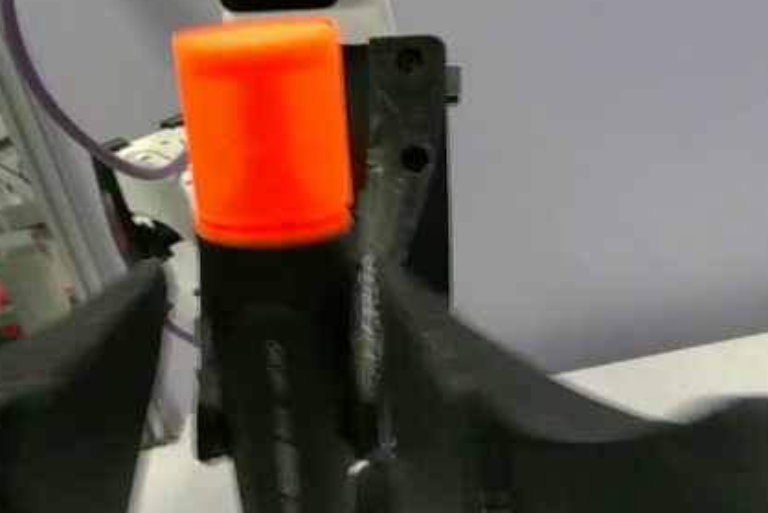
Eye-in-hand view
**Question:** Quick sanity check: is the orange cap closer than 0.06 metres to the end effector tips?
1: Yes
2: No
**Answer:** 1

